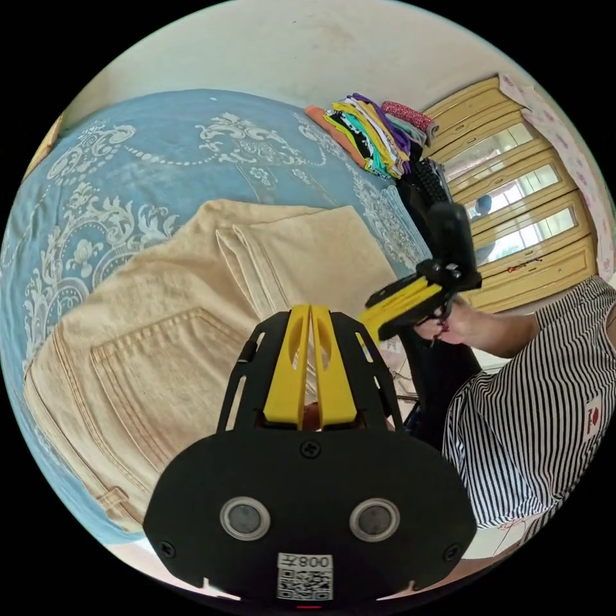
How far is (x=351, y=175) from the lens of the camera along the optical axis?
53.0 cm

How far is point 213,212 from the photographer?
0.20 m

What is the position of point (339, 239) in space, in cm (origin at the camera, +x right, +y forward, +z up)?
(5.6, 34.8, 15.0)

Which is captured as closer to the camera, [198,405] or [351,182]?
[198,405]

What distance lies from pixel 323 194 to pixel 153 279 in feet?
1.35

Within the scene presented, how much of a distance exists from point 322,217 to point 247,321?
0.26m

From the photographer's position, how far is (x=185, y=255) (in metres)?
0.18

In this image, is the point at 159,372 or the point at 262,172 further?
the point at 262,172

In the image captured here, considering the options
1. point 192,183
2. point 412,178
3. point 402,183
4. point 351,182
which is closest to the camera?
point 192,183

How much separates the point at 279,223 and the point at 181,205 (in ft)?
0.53

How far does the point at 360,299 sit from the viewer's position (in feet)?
1.08

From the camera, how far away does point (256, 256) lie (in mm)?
233

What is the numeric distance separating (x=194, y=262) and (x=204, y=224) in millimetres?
58

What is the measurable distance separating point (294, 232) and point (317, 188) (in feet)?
0.67

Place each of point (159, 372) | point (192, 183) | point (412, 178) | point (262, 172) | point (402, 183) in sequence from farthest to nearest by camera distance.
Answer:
1. point (412, 178)
2. point (402, 183)
3. point (262, 172)
4. point (192, 183)
5. point (159, 372)

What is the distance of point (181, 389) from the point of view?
0.450 ft

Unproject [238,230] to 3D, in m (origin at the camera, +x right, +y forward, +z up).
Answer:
(-0.102, 0.223, 0.116)

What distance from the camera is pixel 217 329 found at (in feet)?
0.59

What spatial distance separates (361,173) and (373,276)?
21.51 inches

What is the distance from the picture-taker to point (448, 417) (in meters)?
0.31

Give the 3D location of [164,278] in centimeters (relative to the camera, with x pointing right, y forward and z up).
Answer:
(-15.6, 15.1, 3.7)

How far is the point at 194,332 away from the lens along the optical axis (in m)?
0.16
